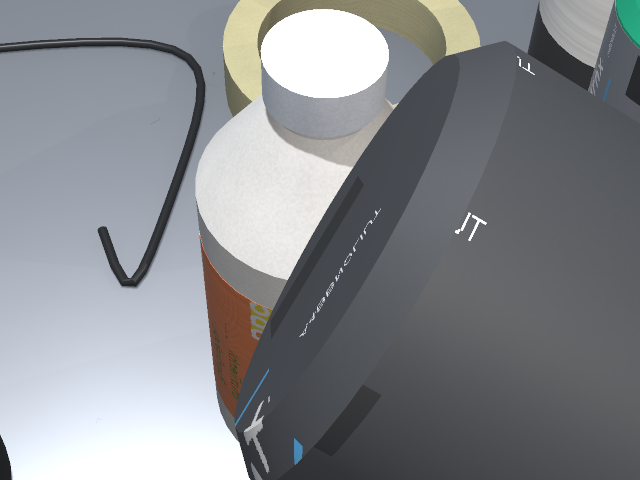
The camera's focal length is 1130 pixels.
Q1. Does the spot at pixel (255, 76) or the spot at pixel (619, 466) sit farther from the camera?
A1. The spot at pixel (255, 76).

Q2. Between the spot at pixel (97, 447) and the spot at pixel (278, 13), which is further from where the shot was taken?
A2. The spot at pixel (278, 13).

Q3. depth check: the spot at pixel (263, 198) beyond the spot at pixel (257, 27)? (yes/no)
A3. No.

